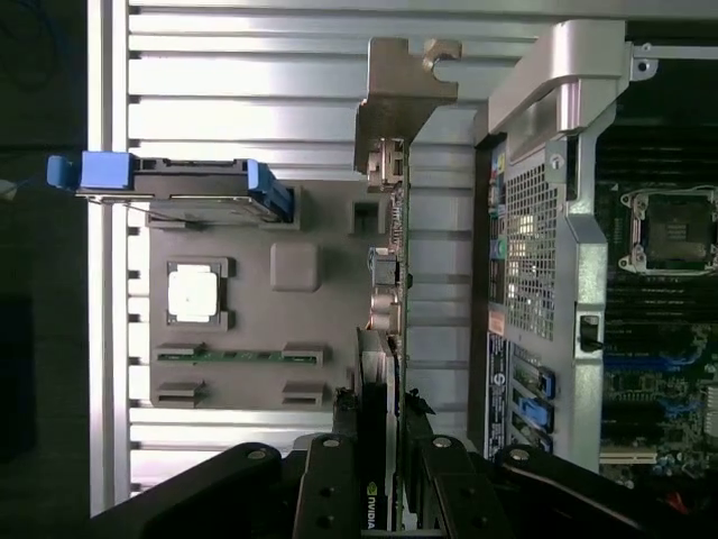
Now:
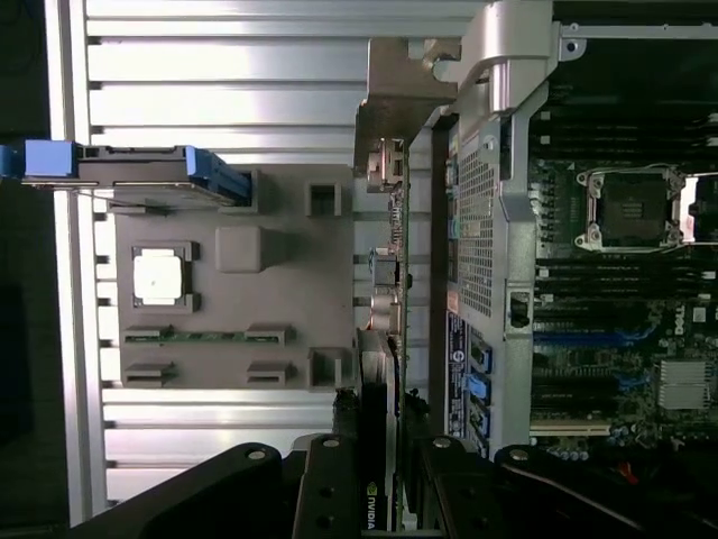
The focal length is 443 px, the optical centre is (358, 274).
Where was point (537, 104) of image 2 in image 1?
[605, 125]
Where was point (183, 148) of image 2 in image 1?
[244, 162]
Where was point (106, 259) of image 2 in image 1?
[137, 275]
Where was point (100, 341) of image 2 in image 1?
[129, 359]
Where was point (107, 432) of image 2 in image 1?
[133, 453]
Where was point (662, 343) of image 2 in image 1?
[708, 368]
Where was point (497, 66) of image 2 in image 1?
[565, 85]
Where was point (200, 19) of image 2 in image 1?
[242, 35]
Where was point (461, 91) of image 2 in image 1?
[518, 111]
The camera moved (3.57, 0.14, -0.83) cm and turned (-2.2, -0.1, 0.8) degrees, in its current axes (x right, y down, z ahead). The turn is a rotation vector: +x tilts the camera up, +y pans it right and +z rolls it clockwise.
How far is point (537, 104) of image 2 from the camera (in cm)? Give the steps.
Match in image 1: (605, 125)
Lens distortion: small
With the camera's turn undone = (605, 125) rotated by (2.2, 0.1, -0.8) degrees = (607, 102)
Parallax in x = 607 - 537 = 70 px
Pixels from centre = 607 - 358 = 249 px
Depth = (focal length * move right - pixels from centre * move ahead) / parallax = (443 * 3.57 - 249 * (-0.83)) / 70 = (1581.51 - (-206.67)) / 70 = 1788.18 / 70 = 25.5 cm
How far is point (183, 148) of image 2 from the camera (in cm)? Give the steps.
Match in image 1: (244, 162)
Lens distortion: small
With the camera's turn undone = (244, 162) rotated by (2.2, 0.1, -0.8) degrees = (242, 145)
Parallax in x = 242 - 183 = 59 px
Pixels from centre = 242 - 358 = -116 px
Depth = (focal length * move right - pixels from centre * move ahead) / parallax = (443 * 3.57 - (-116) * (-0.83)) / 59 = (1581.51 - 96.28) / 59 = 1485.23 / 59 = 25.2 cm
